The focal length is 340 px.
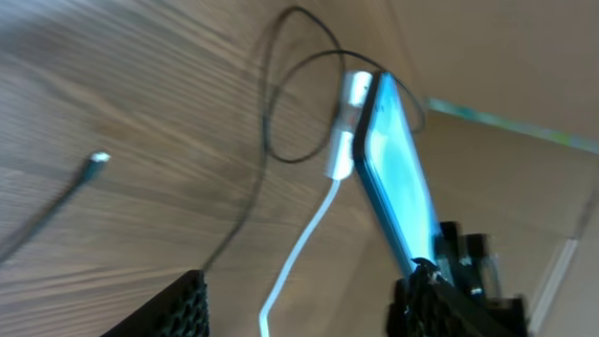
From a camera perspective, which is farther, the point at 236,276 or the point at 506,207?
the point at 506,207

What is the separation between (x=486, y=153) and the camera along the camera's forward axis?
3.057 ft

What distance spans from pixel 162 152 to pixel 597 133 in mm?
896

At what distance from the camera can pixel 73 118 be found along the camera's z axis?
28.6cm

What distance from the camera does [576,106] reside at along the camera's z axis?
68.4 cm

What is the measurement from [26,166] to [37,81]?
2.76 inches

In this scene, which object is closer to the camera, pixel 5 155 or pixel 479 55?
pixel 5 155

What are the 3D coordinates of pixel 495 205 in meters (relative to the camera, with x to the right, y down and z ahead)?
(0.512, 0.097, 0.887)

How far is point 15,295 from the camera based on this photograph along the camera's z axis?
299 mm

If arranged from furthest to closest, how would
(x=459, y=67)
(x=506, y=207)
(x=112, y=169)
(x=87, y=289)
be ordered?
(x=506, y=207) > (x=459, y=67) > (x=87, y=289) > (x=112, y=169)

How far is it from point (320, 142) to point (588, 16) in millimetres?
424

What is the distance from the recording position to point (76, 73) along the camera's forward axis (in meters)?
0.276

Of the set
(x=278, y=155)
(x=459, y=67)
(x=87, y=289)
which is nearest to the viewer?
(x=87, y=289)

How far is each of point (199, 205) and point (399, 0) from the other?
19.50 inches

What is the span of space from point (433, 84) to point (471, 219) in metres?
0.370

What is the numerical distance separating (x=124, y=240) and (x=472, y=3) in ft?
1.983

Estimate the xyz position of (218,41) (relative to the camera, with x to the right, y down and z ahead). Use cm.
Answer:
(-8.9, -14.0, 37.2)

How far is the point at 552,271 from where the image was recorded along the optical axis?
799 mm

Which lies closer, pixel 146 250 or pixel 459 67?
pixel 146 250

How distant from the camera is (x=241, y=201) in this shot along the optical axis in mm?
500

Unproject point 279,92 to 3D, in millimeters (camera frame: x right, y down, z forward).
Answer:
(-29, -107, 481)

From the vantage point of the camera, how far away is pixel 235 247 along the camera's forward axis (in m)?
0.525

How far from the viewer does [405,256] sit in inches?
6.67
